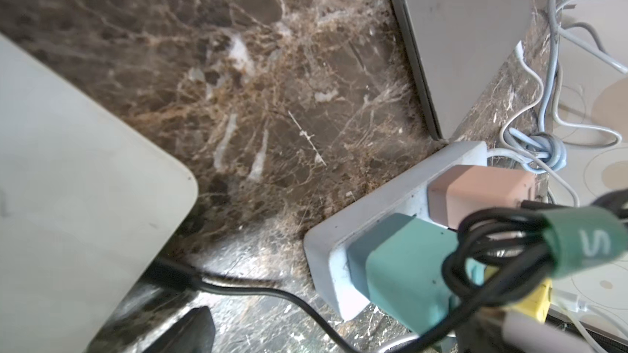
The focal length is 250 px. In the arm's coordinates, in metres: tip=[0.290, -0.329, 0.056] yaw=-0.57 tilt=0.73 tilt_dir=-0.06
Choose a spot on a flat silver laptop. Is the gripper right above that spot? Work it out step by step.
Flat silver laptop: pixel (55, 189)
Where the gripper would land: (278, 273)
Gap right in the image ~ -0.072 m
Gap up in the image ~ 0.051 m
Image right, in the arm's axes = (cos(yaw), sin(yaw)) = (cos(-0.57), sin(-0.57)) = (0.842, -0.540)
Image up, in the arm's axes = (-sin(yaw), cos(yaw)) = (0.540, 0.842)
Move = gap right * image right + gap up * image up = -0.072 * (0.842, -0.540) + 0.051 * (0.540, 0.842) = (-0.033, 0.082) m
New position = tip + move = (0.290, -0.329) + (-0.033, 0.082) = (0.257, -0.247) m
Distance to move = sqrt((-0.033)**2 + 0.082**2) = 0.088 m
Lined up (within 0.02 m)? 0.088 >= 0.02, so no
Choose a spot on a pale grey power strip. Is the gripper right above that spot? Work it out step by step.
Pale grey power strip: pixel (324, 242)
Where the gripper would land: (278, 273)
Gap right in the image ~ 0.016 m
Gap up in the image ~ 0.018 m
Image right, in the arm's axes = (cos(yaw), sin(yaw)) = (cos(-0.57), sin(-0.57)) = (0.842, -0.540)
Image up, in the arm's axes = (-sin(yaw), cos(yaw)) = (0.540, 0.842)
Move = gap right * image right + gap up * image up = 0.016 * (0.842, -0.540) + 0.018 * (0.540, 0.842) = (0.023, 0.007) m
New position = tip + move = (0.290, -0.329) + (0.023, 0.007) = (0.313, -0.322) m
Distance to move = sqrt(0.023**2 + 0.007**2) = 0.024 m
Lined up (within 0.02 m)? 0.024 >= 0.02, so no
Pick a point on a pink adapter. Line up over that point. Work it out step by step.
Pink adapter: pixel (477, 192)
Where the gripper would land: (278, 273)
Gap right in the image ~ 0.095 m
Gap up in the image ~ 0.037 m
Image right, in the arm's axes = (cos(yaw), sin(yaw)) = (cos(-0.57), sin(-0.57)) = (0.842, -0.540)
Image up, in the arm's axes = (-sin(yaw), cos(yaw)) = (0.540, 0.842)
Move = gap right * image right + gap up * image up = 0.095 * (0.842, -0.540) + 0.037 * (0.540, 0.842) = (0.100, -0.020) m
New position = tip + move = (0.290, -0.329) + (0.100, -0.020) = (0.390, -0.349) m
Distance to move = sqrt(0.100**2 + (-0.020)**2) = 0.102 m
Lined up before the move (within 0.02 m)? 0.102 >= 0.02, so no
